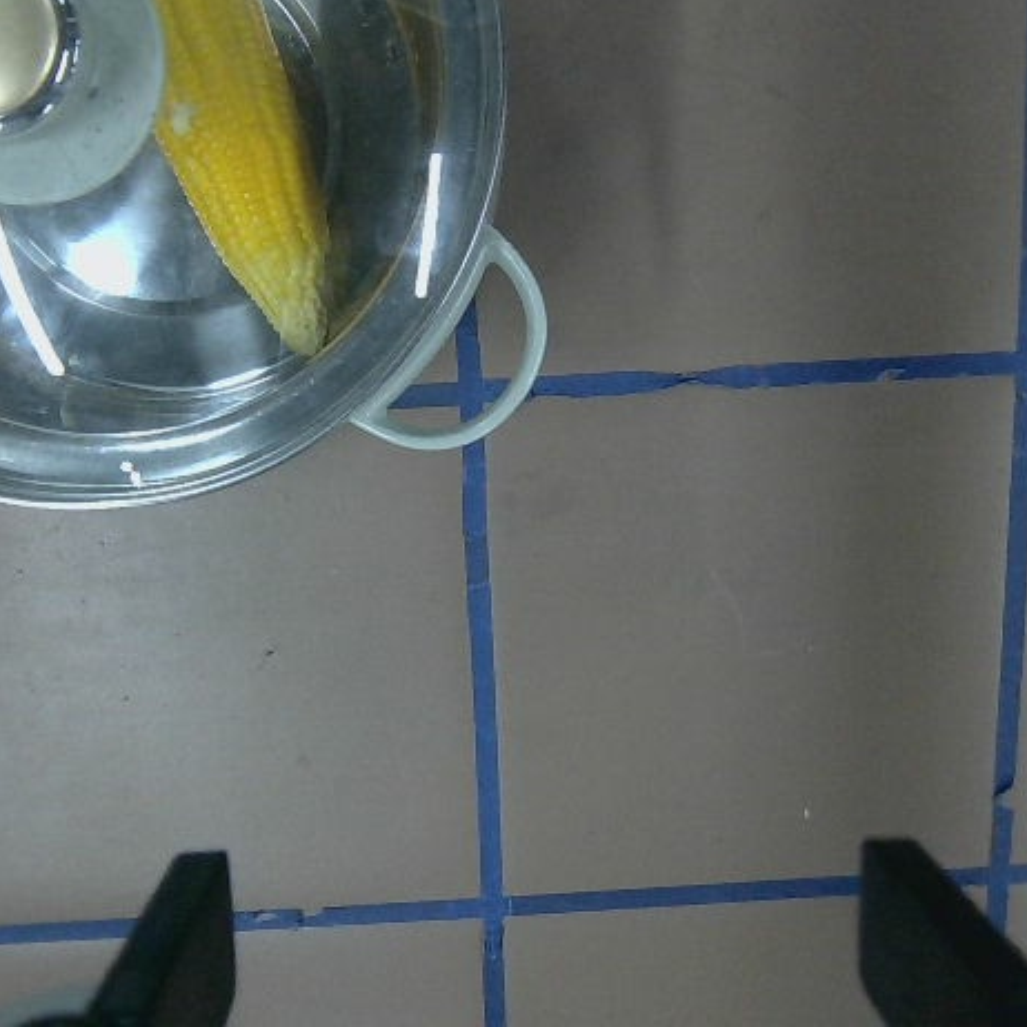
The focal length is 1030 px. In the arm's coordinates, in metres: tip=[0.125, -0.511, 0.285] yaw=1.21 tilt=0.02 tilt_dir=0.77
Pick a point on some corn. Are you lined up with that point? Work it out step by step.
Corn: at (227, 121)
Where the gripper would land: (478, 546)
Gap right in the image: about -0.078 m
Gap up in the image: about 0.155 m
Image right, in the arm's axes = (cos(yaw), sin(yaw)) = (cos(1.21), sin(1.21)) = (0.353, 0.936)
Image up, in the arm's axes = (-sin(yaw), cos(yaw)) = (-0.936, 0.353)
Move = gap right * image right + gap up * image up = -0.078 * (0.353, 0.936) + 0.155 * (-0.936, 0.353) = (-0.173, -0.018) m
Target = tip + move = (0.125, -0.511) + (-0.173, -0.018) = (-0.048, -0.529) m
Length of the move = sqrt((-0.173)^2 + (-0.018)^2) = 0.174 m
Lined up (within 0.02 m)? 0.174 >= 0.02, so no
